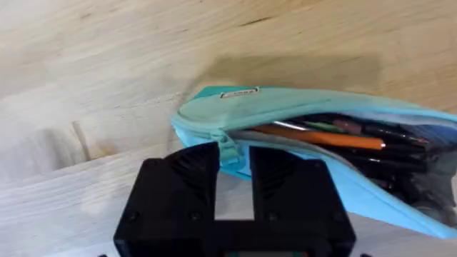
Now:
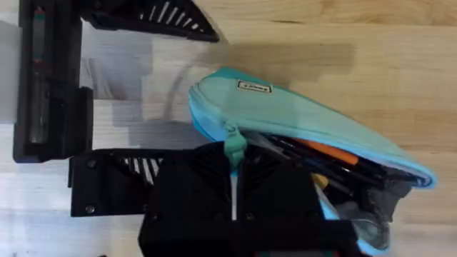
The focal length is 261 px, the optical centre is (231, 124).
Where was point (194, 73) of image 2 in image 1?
[178, 104]
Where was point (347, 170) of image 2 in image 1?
[376, 160]
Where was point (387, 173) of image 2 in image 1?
[424, 148]
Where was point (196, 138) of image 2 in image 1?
hidden
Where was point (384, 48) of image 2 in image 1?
[373, 13]
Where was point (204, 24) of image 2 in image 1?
moved
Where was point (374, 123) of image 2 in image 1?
[391, 97]
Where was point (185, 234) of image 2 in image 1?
on the gripper
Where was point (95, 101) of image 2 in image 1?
[88, 163]
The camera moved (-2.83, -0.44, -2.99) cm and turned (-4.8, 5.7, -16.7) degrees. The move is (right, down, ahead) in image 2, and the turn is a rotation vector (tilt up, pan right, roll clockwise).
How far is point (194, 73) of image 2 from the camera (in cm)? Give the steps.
Match in image 1: (178, 104)
Lens distortion: small
Corrected for the turn = (178, 104) rotated by (4.8, -5.7, 16.7) degrees = (161, 62)
Parallax in x = 161 - 194 = -33 px
Pixels from centre = 161 - 231 = -70 px
Depth = (focal length · move right - pixels from centre · move ahead) / parallax = (261 · (-2.83) - (-70) · (-2.99)) / (-33) = (-738.63 - 209.3) / (-33) = -947.93 / (-33) = 28.7 cm
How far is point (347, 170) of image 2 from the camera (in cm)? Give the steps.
Match in image 1: (376, 160)
Lens distortion: small
Corrected for the turn = (376, 160) rotated by (4.8, -5.7, 16.7) degrees = (330, 171)
Parallax in x = 330 - 347 = -17 px
Pixels from centre = 330 - 231 = 99 px
Depth = (focal length · move right - pixels from centre · move ahead) / parallax = (261 · (-2.83) - 99 · (-2.99)) / (-17) = (-738.63 - (-296.01)) / (-17) = -442.62 / (-17) = 26.0 cm
